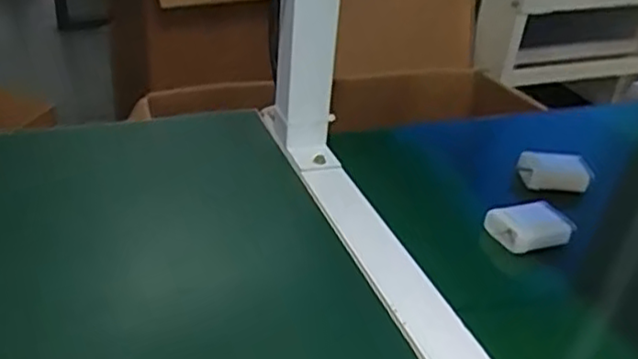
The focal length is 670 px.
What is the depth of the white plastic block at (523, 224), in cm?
51.1
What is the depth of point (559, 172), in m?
0.572
